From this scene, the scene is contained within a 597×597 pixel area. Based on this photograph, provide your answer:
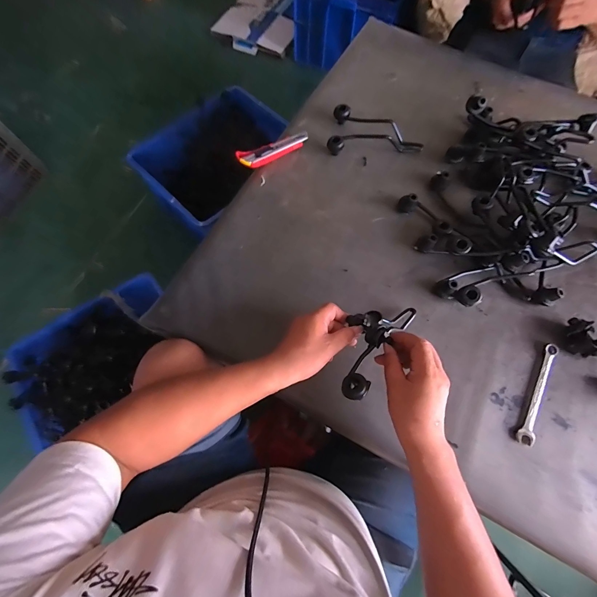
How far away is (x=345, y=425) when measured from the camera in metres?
0.441

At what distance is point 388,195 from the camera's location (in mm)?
580

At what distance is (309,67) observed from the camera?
1.719 m

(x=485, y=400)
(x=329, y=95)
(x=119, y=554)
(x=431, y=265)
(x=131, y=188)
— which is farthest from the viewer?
(x=131, y=188)

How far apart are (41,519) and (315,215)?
0.524 meters

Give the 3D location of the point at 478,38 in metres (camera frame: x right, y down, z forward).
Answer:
(0.500, -0.723, 0.807)

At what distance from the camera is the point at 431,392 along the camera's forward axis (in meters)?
0.335

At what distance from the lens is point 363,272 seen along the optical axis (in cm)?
51.9

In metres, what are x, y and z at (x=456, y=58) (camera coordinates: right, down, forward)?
(0.380, -0.577, 0.698)

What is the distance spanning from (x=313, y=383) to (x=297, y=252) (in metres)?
0.237

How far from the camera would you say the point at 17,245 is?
135.1 centimetres

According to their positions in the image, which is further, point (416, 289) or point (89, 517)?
point (416, 289)

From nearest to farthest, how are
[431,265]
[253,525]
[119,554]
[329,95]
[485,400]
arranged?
[119,554]
[253,525]
[485,400]
[431,265]
[329,95]

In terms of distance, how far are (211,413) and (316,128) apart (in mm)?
592

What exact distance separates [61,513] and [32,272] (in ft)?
5.174

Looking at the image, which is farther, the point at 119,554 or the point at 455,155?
the point at 455,155

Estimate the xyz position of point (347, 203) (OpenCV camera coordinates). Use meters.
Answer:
(0.096, -0.185, 0.564)

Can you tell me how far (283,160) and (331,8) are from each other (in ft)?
4.820

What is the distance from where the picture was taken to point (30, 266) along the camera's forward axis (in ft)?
4.477

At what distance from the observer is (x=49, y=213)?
1408 mm

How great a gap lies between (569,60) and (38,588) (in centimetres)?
140.3

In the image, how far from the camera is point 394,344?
0.399 m

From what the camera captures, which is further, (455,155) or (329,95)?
(329,95)
